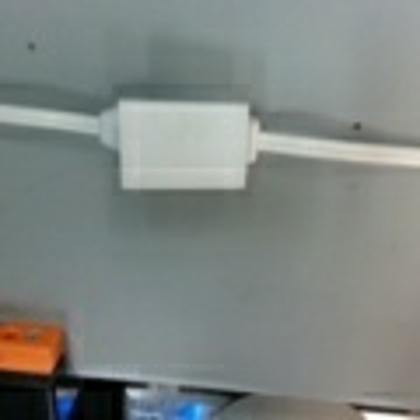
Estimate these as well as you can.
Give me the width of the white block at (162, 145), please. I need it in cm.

2.9 cm

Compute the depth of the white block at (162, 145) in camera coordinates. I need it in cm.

18.2 cm

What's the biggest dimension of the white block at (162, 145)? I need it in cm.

4.3 cm

